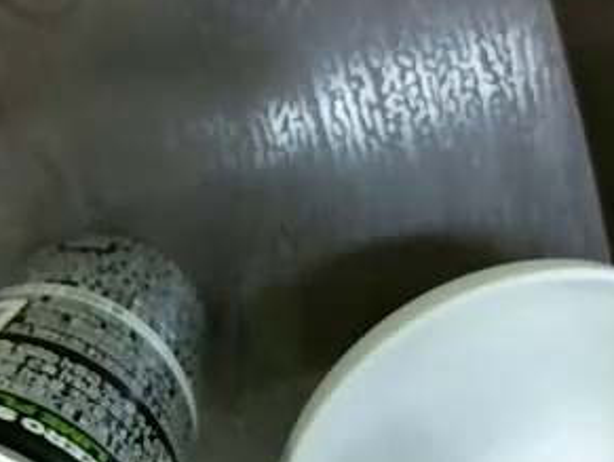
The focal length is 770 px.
What is the Euclidean distance between the surface at (233, 178) and the tray seen at (222, 1)? [millimetres]

41

Estimate how far from the lens the tray seen at (222, 1) is. [millimetres]

166

Is it more than 400 mm from the camera to the surface at (233, 178)?

Nope

What distance is the surface at (114, 376) from the camera at? [millimetres]

115

